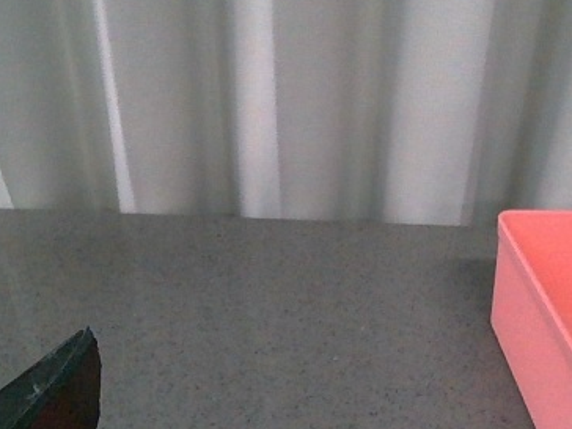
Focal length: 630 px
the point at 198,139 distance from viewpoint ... 71 cm
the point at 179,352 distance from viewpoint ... 52 cm
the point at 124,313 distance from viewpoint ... 56 cm
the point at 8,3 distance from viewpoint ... 62 cm
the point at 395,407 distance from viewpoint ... 46 cm
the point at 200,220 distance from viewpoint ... 71 cm
